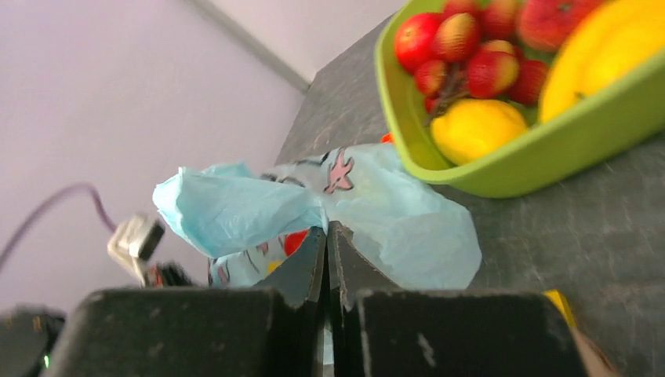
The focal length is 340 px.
Operator: Report the depth value at the surface at (361, 181). A rough figure will do.
Robot: 32 cm
Operator: What distance is the surface at (19, 358) from the camera at? A rough figure will do.
Robot: 23 cm
Operator: Tell me the distance between the surface at (293, 105) and the surface at (178, 19). A rough figure will do.
Robot: 36 cm
Operator: Give me the difference in range between the surface at (293, 105) and the surface at (292, 144), the first being farther. A rough figure will do.
Robot: 16 cm
Operator: I'm trying to tell which is farther from the camera, the surface at (178, 19) or the surface at (94, 268).
Robot: The surface at (178, 19)
Operator: How far would I have to move to get from the surface at (94, 268) to the surface at (476, 103) in a straight line? A rough figure will do.
Robot: 72 cm
Operator: Estimate the camera's range to the surface at (476, 103). A rough figure will do.
Robot: 28 cm
